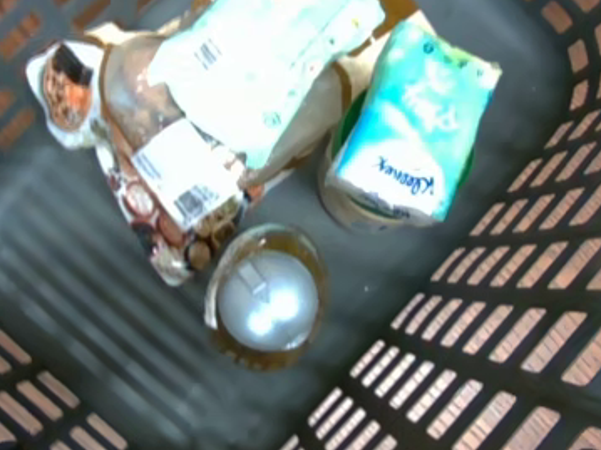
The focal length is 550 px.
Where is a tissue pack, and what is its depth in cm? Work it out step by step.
Position in the image: (407, 121)
Endpoints: (378, 216), (452, 45)
Apparent span = √((452 - 378)² + (216 - 45)²) = 186 px
Physical span ≈ 7.8 cm
Depth = focal length × physical span / apparent span = 550 × 7.8 / 186 = 23.1 cm
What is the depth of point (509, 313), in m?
0.219
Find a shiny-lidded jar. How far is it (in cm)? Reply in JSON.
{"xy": [261, 296], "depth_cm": 16.4}
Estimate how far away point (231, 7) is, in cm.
28.0
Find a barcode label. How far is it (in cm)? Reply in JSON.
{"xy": [188, 169], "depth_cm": 29.1}
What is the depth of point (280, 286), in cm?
16.5
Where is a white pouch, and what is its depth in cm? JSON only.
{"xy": [263, 46], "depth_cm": 28.2}
